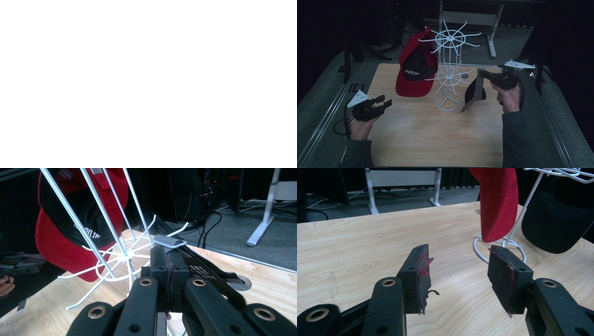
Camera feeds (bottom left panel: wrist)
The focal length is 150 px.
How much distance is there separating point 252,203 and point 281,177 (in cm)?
47.7

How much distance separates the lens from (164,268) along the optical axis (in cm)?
8.3

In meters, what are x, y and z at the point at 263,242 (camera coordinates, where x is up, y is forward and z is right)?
(0.079, 1.282, 0.980)

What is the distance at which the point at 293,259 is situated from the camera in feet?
3.548

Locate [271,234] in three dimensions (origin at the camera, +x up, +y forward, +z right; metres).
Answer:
(0.150, 1.331, 1.085)

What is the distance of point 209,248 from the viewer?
1.391m

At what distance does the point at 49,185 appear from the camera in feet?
0.921

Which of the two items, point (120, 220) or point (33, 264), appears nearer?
point (120, 220)

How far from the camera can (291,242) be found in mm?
1210

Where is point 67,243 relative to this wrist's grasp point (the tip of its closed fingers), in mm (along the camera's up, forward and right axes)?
(26, 227, -189)

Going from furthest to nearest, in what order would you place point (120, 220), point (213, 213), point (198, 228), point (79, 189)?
1. point (213, 213)
2. point (198, 228)
3. point (79, 189)
4. point (120, 220)

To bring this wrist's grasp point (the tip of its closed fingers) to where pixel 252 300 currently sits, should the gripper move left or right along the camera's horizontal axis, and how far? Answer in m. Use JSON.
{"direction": "right", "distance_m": 0.223}

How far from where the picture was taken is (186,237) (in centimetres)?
161.8

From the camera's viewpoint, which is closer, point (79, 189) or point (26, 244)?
point (79, 189)

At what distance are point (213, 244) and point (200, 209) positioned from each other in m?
0.434

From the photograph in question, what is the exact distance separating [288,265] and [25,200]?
5.964 ft

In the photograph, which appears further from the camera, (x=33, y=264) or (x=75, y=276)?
(x=75, y=276)

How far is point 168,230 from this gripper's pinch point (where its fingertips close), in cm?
158.6

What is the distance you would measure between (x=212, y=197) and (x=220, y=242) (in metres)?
0.638

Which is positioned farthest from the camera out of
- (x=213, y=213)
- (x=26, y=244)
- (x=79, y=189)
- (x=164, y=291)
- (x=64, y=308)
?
(x=213, y=213)

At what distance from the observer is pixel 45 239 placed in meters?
0.329

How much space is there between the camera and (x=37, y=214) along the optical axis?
1.036m

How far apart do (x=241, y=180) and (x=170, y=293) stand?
61.52 inches

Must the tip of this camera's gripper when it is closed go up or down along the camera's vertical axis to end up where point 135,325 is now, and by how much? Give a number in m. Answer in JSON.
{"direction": "down", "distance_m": 0.018}

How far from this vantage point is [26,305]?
0.515 meters

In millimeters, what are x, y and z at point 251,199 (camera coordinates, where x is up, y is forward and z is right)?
(629, 1826, 1252)

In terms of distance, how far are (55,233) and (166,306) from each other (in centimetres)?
33.1
